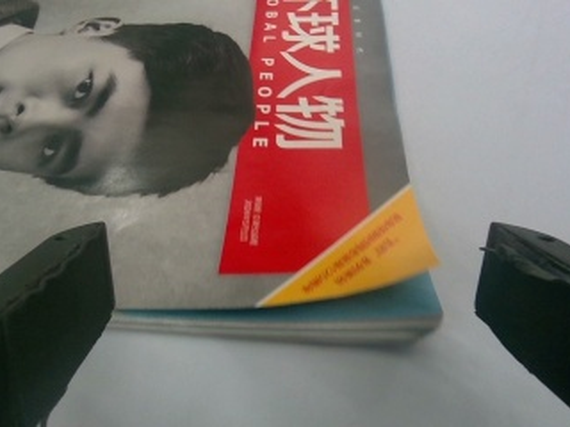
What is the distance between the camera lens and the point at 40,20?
7.99 inches

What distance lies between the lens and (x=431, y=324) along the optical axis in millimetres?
121

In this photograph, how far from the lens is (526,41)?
7.75 inches

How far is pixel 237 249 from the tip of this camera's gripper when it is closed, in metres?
0.028

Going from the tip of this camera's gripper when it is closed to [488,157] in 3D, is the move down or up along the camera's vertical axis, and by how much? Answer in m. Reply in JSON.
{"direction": "up", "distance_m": 0.029}

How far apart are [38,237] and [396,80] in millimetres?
164

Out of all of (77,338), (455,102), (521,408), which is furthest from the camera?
(455,102)

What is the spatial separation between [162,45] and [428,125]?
0.439 ft

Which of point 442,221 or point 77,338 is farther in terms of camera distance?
point 442,221

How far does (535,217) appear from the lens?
0.147m

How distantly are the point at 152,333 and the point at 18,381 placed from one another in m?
0.068

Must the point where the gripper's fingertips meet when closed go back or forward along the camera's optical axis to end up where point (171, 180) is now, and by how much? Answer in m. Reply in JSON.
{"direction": "forward", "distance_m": 0.034}

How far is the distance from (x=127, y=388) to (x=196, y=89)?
127 mm

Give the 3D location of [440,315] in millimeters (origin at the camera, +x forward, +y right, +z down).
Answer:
(121, 47, 31)

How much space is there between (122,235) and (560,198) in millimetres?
161

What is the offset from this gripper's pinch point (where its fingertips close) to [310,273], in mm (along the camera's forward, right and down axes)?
(13, 7, 13)

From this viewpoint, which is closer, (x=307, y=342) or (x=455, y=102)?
(x=307, y=342)

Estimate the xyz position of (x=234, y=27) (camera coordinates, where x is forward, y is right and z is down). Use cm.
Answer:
(19.8, -2.6, -9.6)

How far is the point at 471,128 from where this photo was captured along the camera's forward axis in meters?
0.169

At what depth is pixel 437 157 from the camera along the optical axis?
0.162 m

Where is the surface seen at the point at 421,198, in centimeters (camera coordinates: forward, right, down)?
(15.1, 5.2, -0.6)

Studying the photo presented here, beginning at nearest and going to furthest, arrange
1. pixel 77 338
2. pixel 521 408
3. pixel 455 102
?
pixel 77 338 → pixel 521 408 → pixel 455 102

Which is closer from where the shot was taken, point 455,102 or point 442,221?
point 442,221

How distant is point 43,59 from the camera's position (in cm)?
18.7

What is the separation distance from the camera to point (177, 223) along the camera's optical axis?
0.139m

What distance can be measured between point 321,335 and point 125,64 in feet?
0.511

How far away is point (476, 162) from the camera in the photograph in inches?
6.30
